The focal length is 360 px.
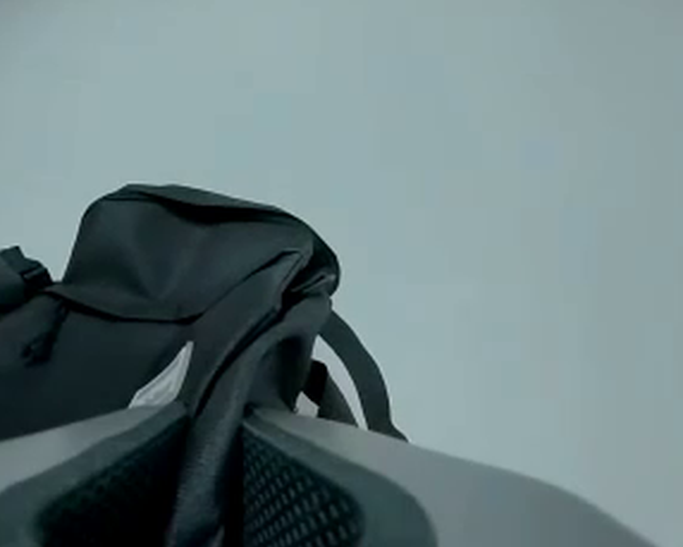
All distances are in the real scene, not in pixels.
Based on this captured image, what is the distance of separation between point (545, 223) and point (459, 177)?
0.139m

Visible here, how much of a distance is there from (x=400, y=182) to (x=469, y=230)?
11.5cm

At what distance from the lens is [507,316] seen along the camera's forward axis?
1.634 feet

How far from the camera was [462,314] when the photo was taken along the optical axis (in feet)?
1.629

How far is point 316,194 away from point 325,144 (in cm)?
8.2

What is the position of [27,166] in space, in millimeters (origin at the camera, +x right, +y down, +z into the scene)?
(-603, -210, 505)

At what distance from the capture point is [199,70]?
0.547 m

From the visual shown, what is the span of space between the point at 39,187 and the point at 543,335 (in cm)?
86.4

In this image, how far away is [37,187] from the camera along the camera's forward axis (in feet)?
1.642

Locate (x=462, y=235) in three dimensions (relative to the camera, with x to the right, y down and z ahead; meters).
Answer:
(0.166, -0.050, 0.513)

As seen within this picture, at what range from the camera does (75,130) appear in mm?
522

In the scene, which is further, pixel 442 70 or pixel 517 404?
pixel 442 70

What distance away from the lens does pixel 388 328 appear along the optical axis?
0.491 meters

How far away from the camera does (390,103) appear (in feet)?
1.779

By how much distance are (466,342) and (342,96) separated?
399mm

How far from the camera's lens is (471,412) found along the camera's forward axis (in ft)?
1.569

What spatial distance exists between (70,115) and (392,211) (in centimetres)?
63.0

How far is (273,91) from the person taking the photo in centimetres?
54.2

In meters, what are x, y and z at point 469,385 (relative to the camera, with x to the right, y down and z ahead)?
(0.169, 0.144, 0.483)

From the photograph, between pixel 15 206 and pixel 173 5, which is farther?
pixel 173 5
